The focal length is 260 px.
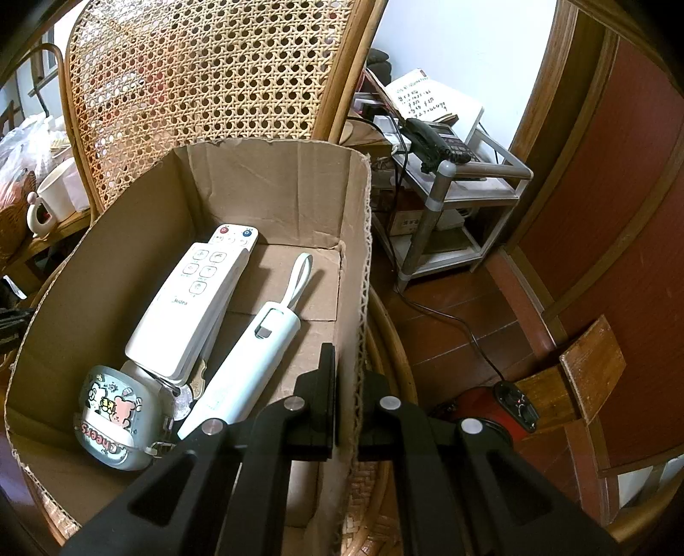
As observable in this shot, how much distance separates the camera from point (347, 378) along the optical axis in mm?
88

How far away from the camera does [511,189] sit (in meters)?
0.58

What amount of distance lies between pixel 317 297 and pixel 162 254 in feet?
0.46

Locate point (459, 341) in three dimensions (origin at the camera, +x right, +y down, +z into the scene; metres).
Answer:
(0.350, 0.168, 0.706)

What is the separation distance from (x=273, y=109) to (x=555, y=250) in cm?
94.3

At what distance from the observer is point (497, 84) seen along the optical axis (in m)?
0.52

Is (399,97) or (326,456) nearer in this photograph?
(326,456)

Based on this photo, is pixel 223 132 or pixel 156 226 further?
pixel 223 132

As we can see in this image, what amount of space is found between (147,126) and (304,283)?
0.854 ft

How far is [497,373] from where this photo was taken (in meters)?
0.65

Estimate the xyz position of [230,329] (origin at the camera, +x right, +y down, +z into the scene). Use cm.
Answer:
(-8.4, 3.4, 18.8)

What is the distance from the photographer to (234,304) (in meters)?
0.20

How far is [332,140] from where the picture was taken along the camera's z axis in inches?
8.72

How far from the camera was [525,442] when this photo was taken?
44.2 centimetres

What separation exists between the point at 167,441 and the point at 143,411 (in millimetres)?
31

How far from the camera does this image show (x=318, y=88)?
0.19 meters
